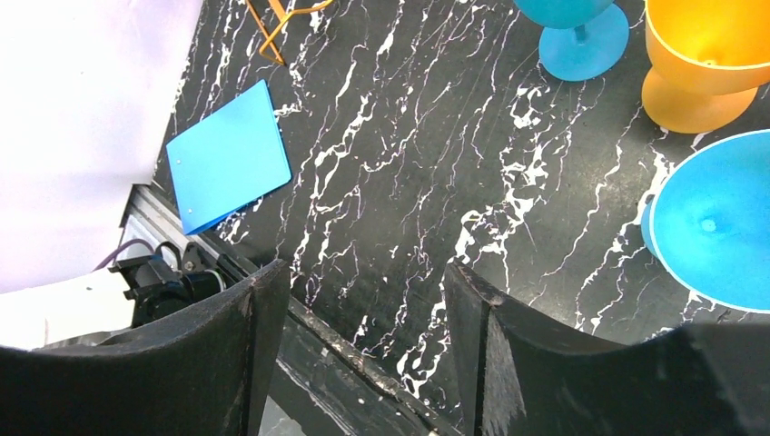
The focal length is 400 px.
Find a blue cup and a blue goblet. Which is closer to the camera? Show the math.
Blue cup: pixel (706, 213), depth ≈ 26.6 cm
Blue goblet: pixel (584, 38), depth ≈ 35.3 cm
Comparison: 26.6 < 35.3
Closer to the camera: blue cup
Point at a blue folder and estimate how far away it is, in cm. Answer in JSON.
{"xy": [228, 163], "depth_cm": 59.1}
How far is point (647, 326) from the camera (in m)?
0.33
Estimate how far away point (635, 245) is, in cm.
33.7
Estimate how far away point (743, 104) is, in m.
0.30
